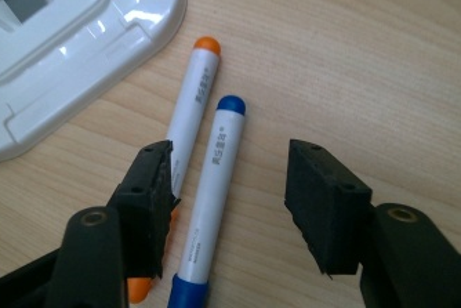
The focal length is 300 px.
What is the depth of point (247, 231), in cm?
14.9
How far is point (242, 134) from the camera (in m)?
0.158
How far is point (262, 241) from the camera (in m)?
0.147
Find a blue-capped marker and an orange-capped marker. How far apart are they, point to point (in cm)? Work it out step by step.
Blue-capped marker: pixel (217, 177), depth ≈ 14.1 cm
Orange-capped marker: pixel (196, 94), depth ≈ 15.0 cm
Offset across the image ≈ 4.2 cm
Depth offset = 15.0 − 14.1 = 0.9 cm
Straight-line distance = √(offset across the image² + depth offset²) = √(4.2² + 0.9²) = 4.3 cm
